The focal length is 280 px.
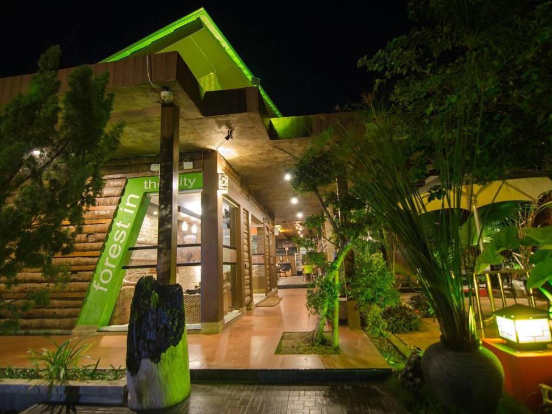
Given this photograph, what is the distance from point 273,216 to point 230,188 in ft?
19.2

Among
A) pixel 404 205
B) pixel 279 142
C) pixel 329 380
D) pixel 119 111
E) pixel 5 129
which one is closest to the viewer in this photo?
pixel 404 205

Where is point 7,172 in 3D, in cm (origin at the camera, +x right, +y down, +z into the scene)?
(-225, -29, 238)

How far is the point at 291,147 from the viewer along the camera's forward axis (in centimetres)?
555

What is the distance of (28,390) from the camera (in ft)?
9.19

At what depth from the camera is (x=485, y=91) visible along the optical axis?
209 centimetres

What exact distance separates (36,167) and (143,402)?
2292 mm

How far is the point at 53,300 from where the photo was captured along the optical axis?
5487mm

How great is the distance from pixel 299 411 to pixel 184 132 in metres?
4.42

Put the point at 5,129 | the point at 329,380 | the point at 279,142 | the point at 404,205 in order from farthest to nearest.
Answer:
the point at 279,142
the point at 329,380
the point at 5,129
the point at 404,205

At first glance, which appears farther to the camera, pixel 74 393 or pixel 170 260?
pixel 170 260

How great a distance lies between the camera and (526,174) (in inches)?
175

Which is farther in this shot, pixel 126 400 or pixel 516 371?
pixel 126 400

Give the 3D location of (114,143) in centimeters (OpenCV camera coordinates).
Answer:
(-158, -62, 276)

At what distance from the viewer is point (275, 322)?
584 cm

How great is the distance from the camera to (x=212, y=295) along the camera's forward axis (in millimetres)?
5285

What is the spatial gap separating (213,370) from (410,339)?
2.87 metres

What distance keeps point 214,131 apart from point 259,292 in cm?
657

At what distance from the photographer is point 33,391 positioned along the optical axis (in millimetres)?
2799

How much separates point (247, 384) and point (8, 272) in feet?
8.09

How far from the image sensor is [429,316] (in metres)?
5.65

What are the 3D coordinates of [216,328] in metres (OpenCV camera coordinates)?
(-1.07, 2.21, 5.14)

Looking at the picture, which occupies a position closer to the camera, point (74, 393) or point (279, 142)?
point (74, 393)
